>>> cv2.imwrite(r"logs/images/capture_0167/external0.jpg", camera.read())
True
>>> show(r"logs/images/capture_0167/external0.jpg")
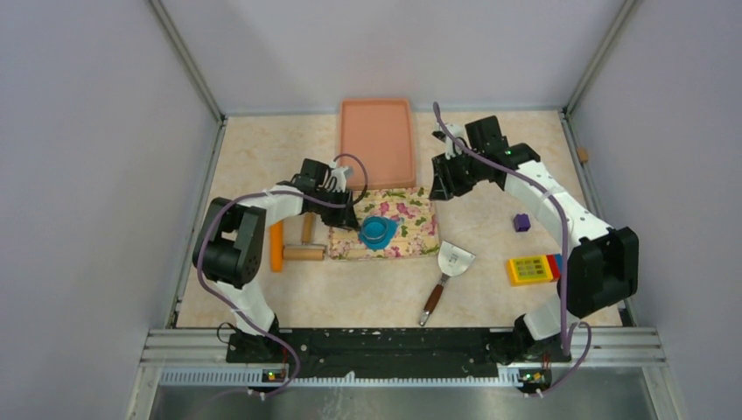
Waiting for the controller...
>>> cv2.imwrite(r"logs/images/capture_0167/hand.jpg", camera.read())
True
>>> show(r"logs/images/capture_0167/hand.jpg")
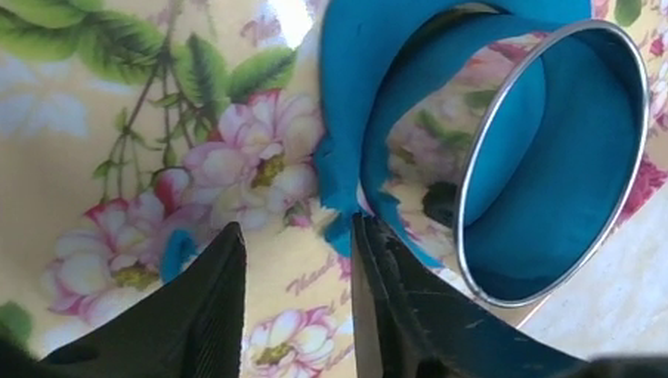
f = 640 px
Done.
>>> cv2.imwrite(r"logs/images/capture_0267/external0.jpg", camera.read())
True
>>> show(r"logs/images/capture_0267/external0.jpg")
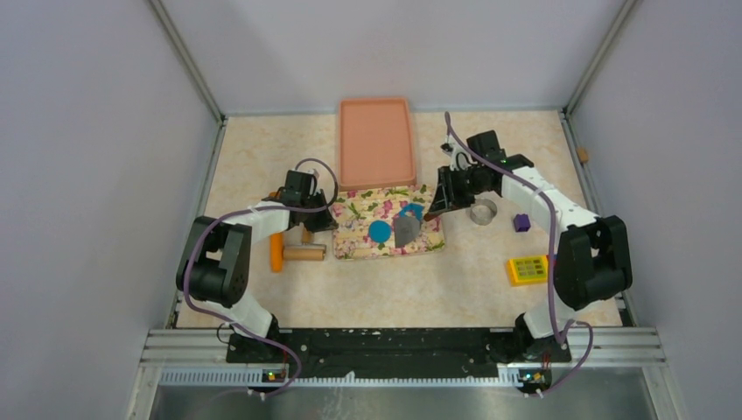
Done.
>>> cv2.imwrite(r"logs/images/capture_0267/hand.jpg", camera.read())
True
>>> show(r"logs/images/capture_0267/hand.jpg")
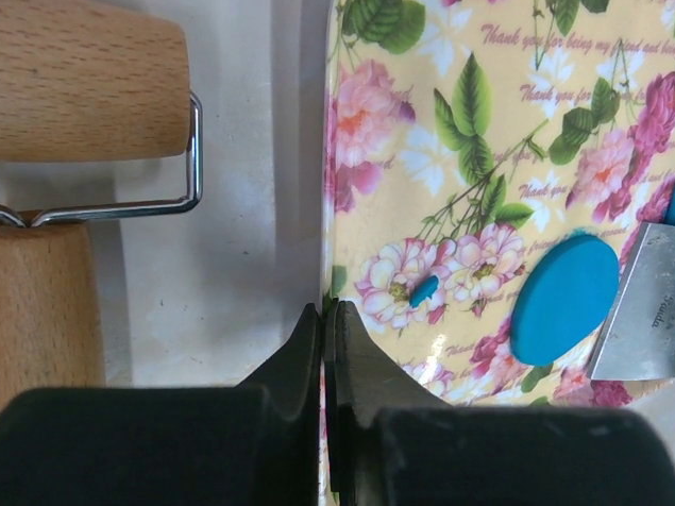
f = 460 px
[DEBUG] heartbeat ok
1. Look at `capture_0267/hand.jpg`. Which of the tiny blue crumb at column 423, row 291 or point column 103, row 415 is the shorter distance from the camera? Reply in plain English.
That's point column 103, row 415.
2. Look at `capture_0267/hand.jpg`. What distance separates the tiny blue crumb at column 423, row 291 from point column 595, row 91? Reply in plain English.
That's roughly 97mm.
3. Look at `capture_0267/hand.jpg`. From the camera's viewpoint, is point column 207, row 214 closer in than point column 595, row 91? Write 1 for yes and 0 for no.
1
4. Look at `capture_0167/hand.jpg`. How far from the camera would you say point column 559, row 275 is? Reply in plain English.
About 173mm.
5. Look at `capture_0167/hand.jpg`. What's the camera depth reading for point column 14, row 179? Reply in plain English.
I'd estimate 121mm.
